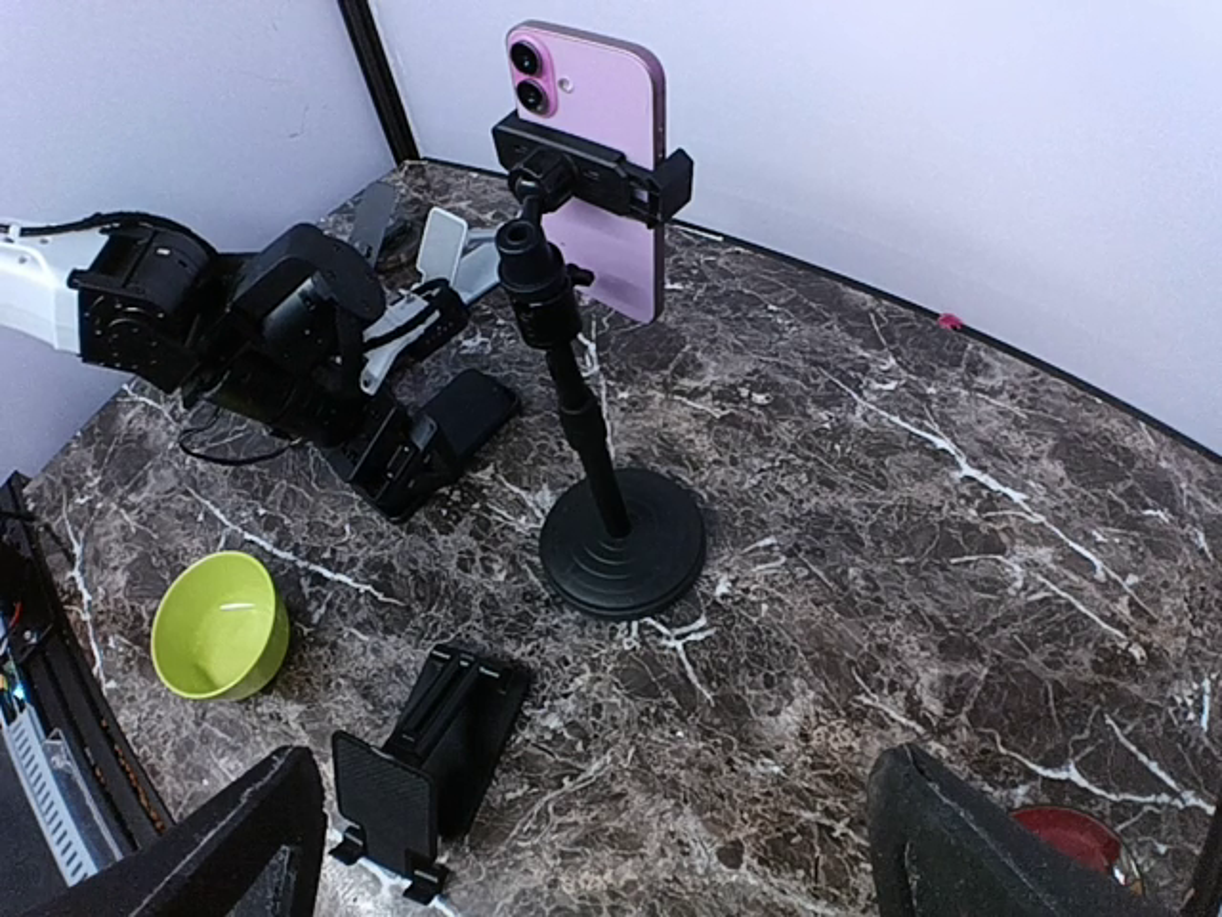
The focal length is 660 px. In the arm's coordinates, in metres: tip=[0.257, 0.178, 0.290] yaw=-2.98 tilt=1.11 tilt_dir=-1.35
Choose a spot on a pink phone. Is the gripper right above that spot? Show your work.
Pink phone: pixel (596, 86)
Going straight down, the gripper lands at: (659, 862)
Offset right in the picture ~ 0.005 m (measured parallel to the ground, though from here the point appears left of the landing spot)
Offset up in the picture ~ 0.222 m
Picture right, in the arm's axes = (cos(yaw), sin(yaw)) = (cos(-2.98), sin(-2.98)) = (-0.987, -0.161)
Picture up, in the arm's axes = (-sin(yaw), cos(yaw)) = (0.161, -0.987)
Move = offset right * picture right + offset up * picture up = 0.005 * (-0.987, -0.161) + 0.222 * (0.161, -0.987) = (0.031, -0.220) m
New position = tip + move = (0.257, 0.178) + (0.031, -0.220) = (0.288, -0.042) m
Length of the move = sqrt(0.031**2 + (-0.220)**2) = 0.222 m
Lined up (within 0.02 m)? 0.222 >= 0.02, so no
